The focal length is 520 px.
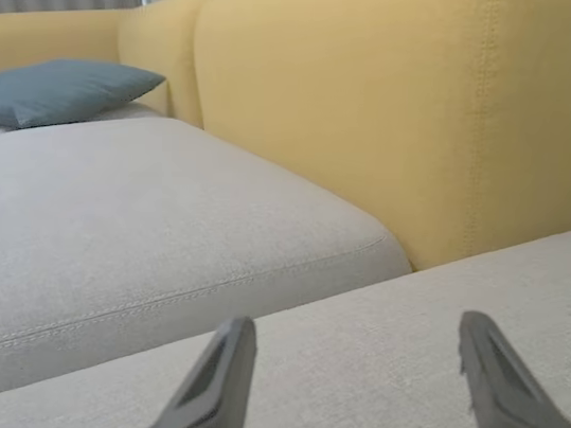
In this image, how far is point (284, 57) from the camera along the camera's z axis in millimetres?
971

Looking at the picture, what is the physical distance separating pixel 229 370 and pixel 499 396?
0.044 metres

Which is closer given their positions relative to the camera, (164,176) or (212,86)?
(164,176)

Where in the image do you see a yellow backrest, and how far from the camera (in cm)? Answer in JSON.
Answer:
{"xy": [420, 82], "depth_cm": 62.5}

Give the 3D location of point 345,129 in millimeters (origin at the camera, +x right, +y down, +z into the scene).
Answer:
(93, -126, 798)

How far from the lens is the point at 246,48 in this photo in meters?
1.138

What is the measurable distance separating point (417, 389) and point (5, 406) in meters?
0.249

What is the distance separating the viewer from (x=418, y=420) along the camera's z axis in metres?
0.245

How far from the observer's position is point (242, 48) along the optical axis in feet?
3.810

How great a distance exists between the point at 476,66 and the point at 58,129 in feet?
3.523

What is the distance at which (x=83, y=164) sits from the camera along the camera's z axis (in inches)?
36.93

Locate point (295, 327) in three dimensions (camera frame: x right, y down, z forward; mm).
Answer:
(7, 80, 360)

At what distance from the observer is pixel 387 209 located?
0.720 meters

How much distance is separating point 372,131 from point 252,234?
0.245 m

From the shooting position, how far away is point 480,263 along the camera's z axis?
1.477 ft

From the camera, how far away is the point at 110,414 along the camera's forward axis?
0.290 m

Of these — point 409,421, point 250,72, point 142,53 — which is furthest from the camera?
point 142,53

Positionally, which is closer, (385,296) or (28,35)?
(385,296)
